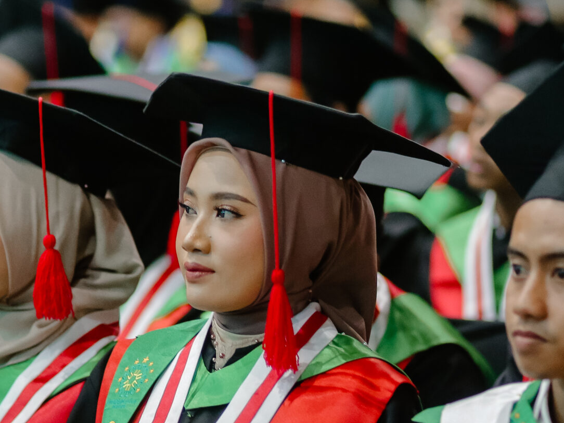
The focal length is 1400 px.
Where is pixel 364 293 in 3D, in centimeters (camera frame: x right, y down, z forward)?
(17, 17, 289)

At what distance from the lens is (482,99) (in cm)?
474

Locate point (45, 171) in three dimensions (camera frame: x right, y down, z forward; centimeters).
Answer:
(-52, -9, 306)

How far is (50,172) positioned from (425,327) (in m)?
1.06

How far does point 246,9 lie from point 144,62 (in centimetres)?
331

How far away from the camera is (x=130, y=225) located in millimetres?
4036

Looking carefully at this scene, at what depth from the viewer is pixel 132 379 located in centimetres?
281

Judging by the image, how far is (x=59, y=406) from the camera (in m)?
2.98

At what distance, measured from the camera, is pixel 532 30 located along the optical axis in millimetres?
5206

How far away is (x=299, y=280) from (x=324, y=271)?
3.0 inches

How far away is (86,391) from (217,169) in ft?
1.80

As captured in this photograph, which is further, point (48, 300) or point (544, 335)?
point (48, 300)

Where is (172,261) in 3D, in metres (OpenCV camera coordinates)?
(-0.33, 0.15, 4.29)

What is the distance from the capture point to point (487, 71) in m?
6.48

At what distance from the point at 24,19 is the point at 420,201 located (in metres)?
1.74

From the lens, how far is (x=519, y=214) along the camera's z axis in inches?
91.8

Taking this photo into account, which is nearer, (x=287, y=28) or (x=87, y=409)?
(x=87, y=409)

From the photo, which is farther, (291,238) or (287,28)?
(287,28)

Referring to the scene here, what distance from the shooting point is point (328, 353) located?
8.85ft

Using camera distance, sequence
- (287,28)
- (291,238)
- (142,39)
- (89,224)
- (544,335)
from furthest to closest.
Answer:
(142,39) → (287,28) → (89,224) → (291,238) → (544,335)

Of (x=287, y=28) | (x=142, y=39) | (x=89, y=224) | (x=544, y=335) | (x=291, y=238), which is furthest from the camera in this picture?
(x=142, y=39)

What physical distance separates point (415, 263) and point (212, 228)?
219 centimetres

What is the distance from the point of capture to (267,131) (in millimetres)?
2724
